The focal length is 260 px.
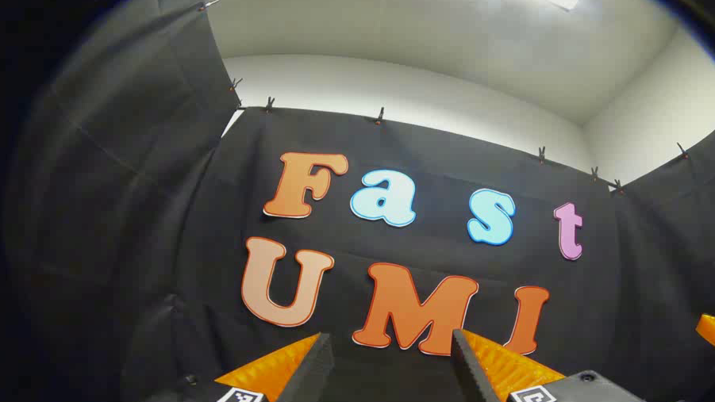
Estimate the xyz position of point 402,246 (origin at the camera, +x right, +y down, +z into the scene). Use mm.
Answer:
(137, 160, 755)

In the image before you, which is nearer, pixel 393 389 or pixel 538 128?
pixel 393 389

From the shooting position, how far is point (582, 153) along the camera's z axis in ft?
6.056

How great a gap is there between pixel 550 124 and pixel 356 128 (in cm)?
230.8

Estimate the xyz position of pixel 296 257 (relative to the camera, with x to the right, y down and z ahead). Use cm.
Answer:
(-19.3, 19.5, 75.3)

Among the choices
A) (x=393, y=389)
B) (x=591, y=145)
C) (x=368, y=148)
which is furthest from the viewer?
(x=591, y=145)

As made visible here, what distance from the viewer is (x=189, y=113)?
0.762 metres

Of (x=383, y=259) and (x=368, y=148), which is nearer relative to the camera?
(x=383, y=259)

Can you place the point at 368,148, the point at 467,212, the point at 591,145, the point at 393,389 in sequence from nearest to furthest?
1. the point at 393,389
2. the point at 467,212
3. the point at 368,148
4. the point at 591,145

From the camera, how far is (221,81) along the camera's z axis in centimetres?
91.5

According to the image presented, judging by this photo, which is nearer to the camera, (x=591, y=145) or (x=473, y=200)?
(x=473, y=200)

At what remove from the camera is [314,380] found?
0.092m

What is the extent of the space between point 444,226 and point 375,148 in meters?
0.447

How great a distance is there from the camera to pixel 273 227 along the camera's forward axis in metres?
0.809

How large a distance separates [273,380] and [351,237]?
2.323 feet

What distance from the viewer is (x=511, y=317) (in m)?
0.591

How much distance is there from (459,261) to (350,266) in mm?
334

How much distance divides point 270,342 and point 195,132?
35.13 inches

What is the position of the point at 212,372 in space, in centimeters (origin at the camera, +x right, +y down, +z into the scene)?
(-54.6, 65.8, 58.0)

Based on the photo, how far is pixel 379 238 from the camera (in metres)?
0.776

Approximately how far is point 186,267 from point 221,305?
186 millimetres

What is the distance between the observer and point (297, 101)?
6.644 feet

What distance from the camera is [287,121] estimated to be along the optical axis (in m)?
1.108
